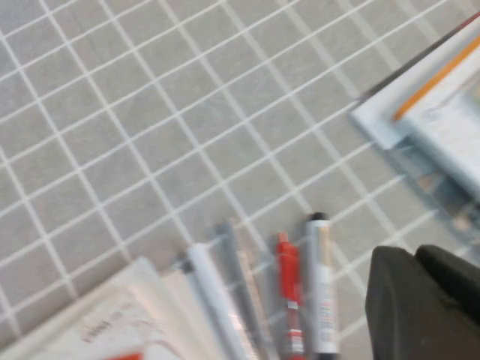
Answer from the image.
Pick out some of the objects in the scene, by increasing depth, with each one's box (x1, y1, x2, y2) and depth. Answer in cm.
- book: [0, 259, 221, 360], 32.0 cm
- white marker: [307, 212, 340, 360], 35.1 cm
- book: [162, 270, 226, 360], 35.6 cm
- red pen: [278, 233, 305, 360], 36.2 cm
- silver pen: [225, 222, 280, 360], 36.3 cm
- book: [394, 36, 480, 200], 38.4 cm

